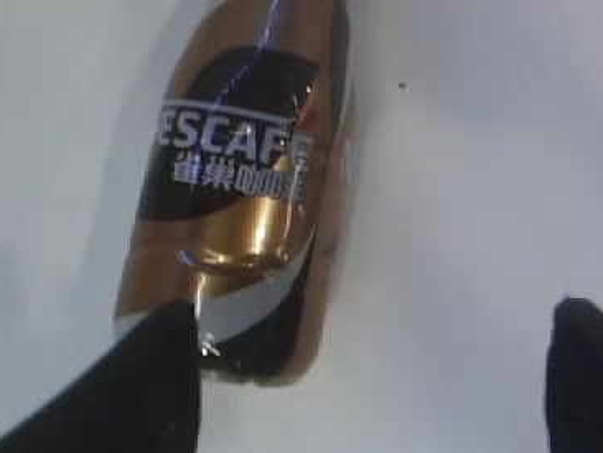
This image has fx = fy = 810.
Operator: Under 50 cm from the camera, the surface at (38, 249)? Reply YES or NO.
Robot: YES
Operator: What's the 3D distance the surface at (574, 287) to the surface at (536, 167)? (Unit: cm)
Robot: 4 cm
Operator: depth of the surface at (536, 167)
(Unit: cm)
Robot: 26 cm
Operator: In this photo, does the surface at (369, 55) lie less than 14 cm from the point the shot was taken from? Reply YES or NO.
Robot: NO
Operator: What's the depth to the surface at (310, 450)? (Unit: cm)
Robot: 26 cm
